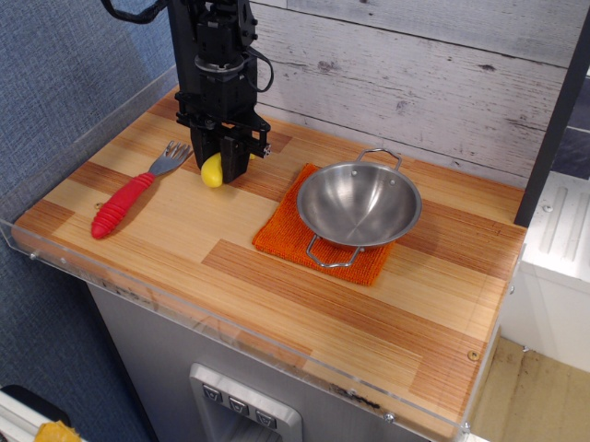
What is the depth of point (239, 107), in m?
0.49
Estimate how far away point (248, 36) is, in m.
0.45
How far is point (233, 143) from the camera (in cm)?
48.5
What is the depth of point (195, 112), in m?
0.51
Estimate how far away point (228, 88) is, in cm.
46.6
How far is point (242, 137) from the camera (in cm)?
49.1
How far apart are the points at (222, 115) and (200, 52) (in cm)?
5.6
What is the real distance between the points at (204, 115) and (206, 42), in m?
0.08
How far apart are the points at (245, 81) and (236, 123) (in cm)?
3.9
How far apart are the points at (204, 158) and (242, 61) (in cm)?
10.4
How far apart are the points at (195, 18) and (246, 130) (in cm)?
10.0
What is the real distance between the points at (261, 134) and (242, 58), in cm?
6.7
